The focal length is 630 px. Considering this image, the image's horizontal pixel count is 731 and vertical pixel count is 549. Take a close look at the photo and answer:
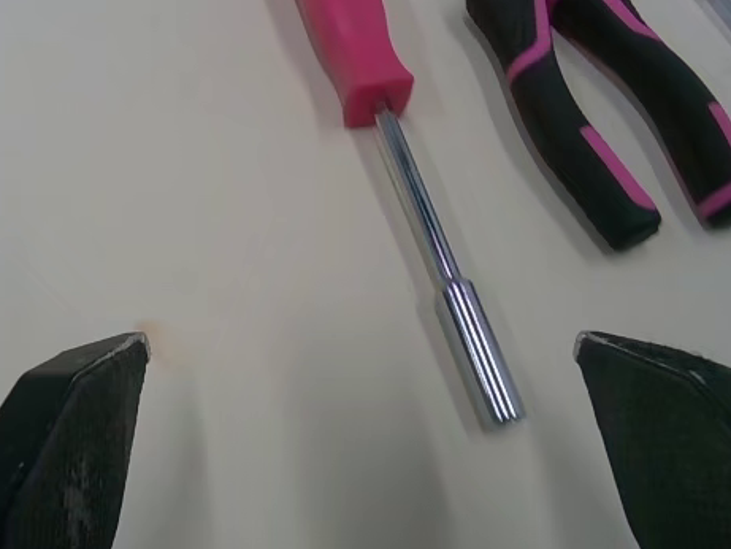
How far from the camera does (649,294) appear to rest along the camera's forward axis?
165mm

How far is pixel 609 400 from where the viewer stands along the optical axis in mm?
95

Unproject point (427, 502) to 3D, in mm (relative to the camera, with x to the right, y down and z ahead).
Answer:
(13, 49, 133)

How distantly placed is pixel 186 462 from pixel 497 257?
91mm

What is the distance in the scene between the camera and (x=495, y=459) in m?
0.140

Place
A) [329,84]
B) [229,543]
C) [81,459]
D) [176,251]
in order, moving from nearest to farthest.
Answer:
[81,459] → [229,543] → [176,251] → [329,84]

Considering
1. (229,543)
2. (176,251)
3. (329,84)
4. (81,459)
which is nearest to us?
(81,459)

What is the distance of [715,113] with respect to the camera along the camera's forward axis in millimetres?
171

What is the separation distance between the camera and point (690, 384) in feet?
0.252

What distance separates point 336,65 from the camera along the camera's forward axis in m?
0.168

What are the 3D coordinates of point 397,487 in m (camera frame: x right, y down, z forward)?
(0.007, 0.046, 0.133)

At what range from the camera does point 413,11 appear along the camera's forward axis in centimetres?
19.9

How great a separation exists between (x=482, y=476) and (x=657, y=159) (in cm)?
10.5

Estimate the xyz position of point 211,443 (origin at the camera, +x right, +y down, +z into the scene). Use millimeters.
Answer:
(-33, 36, 130)

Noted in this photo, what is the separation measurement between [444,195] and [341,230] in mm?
30

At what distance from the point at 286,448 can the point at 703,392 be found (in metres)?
0.084

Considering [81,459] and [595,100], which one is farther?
[595,100]

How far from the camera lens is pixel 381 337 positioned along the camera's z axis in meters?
0.148

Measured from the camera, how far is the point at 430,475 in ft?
0.446

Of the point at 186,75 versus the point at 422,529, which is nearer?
the point at 422,529

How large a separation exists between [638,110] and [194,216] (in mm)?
132

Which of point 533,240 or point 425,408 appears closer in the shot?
point 425,408
